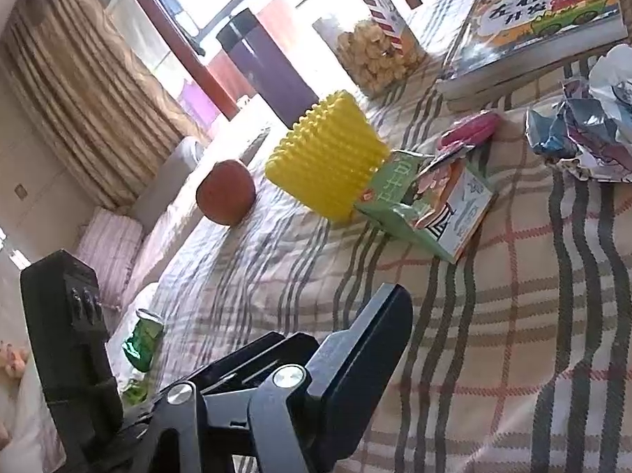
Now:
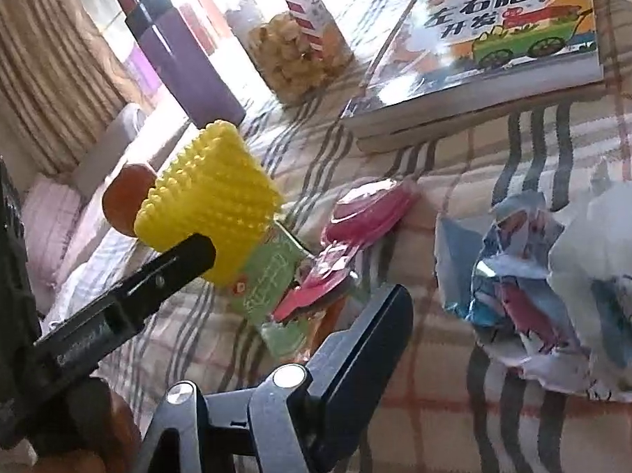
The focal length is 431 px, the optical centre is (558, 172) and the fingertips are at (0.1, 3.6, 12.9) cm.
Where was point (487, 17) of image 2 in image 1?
[538, 6]
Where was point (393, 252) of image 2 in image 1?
[489, 156]
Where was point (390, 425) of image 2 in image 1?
[492, 259]
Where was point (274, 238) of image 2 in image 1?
[395, 159]
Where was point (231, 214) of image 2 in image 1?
[350, 157]
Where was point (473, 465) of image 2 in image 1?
[553, 272]
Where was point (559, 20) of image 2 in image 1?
[593, 0]
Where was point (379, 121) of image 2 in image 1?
[465, 84]
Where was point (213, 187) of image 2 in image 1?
[337, 135]
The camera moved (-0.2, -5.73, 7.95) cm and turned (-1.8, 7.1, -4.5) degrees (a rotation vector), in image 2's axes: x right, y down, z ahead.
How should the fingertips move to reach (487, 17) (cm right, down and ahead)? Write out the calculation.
In image 1: (538, 6)
Lens distortion: too large to triangulate
Depth ≈ 27.4 cm
Right of the camera ≈ -4.8 cm
Down from the camera ≈ -10.4 cm
Offset = (right, down, depth) − fingertips = (-4.8, -10.4, 27.4) − (0.1, 3.6, 12.9) = (-4.9, -14.0, 14.5) cm
Is that point where the fingertips would close? no
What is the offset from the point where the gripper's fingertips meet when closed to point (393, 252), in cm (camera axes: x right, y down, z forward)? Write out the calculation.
In image 1: (489, 156)
Lens distortion: small
With the camera's turn undone = (489, 156) rotated by (1.8, -7.1, 4.5) degrees = (435, 134)
Parallax in y = 134 − 252 = -118 px
Pixels from centre = 134 − 172 = -38 px
Depth = (focal length × move down − pixels from centre × move ahead) ÷ parallax = (431 × (-5.73) − (-38) × 7.95) ÷ (-118) = (-2469.63 − (-302.1)) ÷ (-118) = -2167.53 ÷ (-118) = 18.4 cm
Right of the camera ≈ -7.5 cm
Down from the camera ≈ 3.7 cm
Offset = (right, down, depth) − fingertips = (-7.5, 3.7, 18.4) − (0.1, 3.6, 12.9) = (-7.6, 0.1, 5.5) cm
Is that point where the fingertips would close? no
